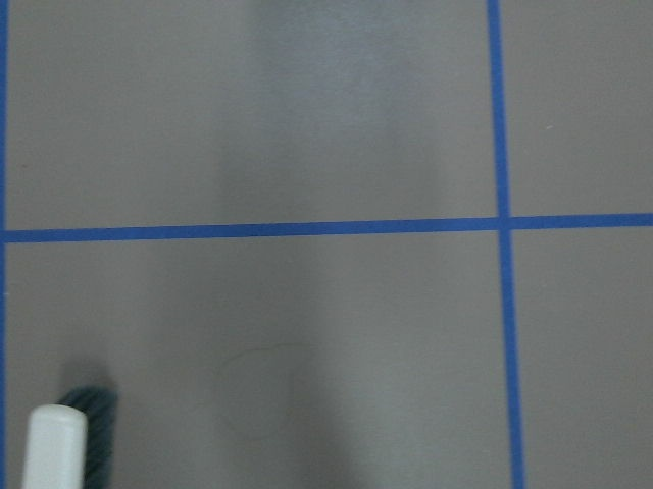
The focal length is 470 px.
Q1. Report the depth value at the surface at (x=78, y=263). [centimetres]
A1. 36.7 centimetres

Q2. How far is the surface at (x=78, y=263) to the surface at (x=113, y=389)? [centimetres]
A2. 10.2 centimetres

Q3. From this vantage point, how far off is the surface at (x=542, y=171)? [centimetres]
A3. 35.2 centimetres

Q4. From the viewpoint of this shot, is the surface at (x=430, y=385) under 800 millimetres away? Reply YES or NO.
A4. YES

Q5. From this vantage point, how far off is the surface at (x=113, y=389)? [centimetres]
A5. 36.3 centimetres

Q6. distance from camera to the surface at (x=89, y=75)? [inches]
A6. 14.5 inches

